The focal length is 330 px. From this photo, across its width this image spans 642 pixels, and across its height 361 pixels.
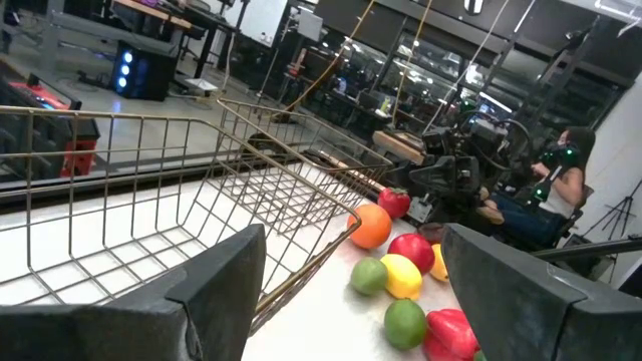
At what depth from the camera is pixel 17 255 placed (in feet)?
0.867

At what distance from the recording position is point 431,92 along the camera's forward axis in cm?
439.9

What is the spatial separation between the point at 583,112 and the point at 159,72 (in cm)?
484.9

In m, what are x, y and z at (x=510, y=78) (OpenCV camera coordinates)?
(2.389, -1.351, 4.137)

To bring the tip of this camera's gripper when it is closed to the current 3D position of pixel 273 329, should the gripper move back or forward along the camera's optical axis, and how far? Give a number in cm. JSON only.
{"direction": "forward", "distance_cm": 19.9}

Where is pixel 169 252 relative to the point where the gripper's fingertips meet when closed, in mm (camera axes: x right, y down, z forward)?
(-174, 53, 233)

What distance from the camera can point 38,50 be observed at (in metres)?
2.690

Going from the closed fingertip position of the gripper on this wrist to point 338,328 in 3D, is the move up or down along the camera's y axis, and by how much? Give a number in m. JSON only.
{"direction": "down", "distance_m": 0.136}

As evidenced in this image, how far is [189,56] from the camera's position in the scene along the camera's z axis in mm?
4625

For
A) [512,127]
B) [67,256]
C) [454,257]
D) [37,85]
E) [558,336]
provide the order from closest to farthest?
[558,336]
[454,257]
[67,256]
[512,127]
[37,85]

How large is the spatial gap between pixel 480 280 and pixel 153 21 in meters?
4.032

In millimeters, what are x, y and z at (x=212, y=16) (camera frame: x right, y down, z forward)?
(-1321, -1976, 3807)

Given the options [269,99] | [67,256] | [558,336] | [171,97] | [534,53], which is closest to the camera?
[558,336]

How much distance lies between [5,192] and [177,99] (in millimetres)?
3708

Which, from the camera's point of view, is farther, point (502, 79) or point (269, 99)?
point (269, 99)

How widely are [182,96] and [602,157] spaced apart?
515.0cm

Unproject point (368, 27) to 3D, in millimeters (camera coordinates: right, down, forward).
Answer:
(604, -2117, 4380)

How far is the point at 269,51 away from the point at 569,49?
3.796m

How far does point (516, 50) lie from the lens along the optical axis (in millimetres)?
4076

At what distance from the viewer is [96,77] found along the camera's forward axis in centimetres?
300.7

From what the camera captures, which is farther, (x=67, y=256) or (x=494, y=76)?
(x=494, y=76)

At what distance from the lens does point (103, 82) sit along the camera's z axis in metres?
3.033

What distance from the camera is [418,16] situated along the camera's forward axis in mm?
4248

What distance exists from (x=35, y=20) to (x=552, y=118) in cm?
545.5

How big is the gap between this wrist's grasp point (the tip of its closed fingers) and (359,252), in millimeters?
427

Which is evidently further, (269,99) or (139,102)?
(269,99)

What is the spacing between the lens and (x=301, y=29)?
14.993 ft
